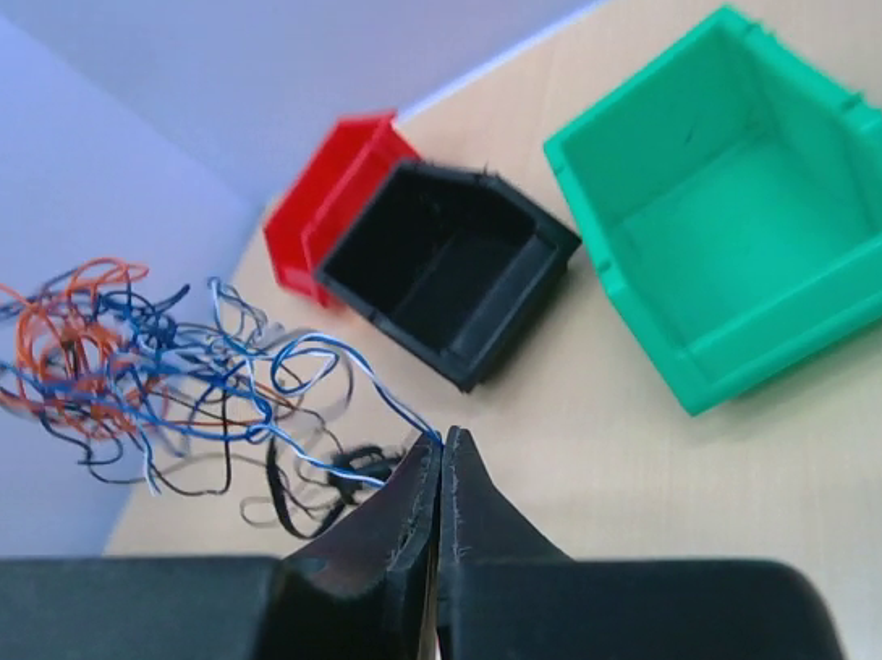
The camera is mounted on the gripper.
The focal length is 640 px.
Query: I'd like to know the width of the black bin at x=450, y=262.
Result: About 0.118 m across.
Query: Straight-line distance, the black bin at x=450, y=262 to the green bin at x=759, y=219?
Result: About 0.242 m.
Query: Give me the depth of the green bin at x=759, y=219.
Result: It's 0.338 m away.
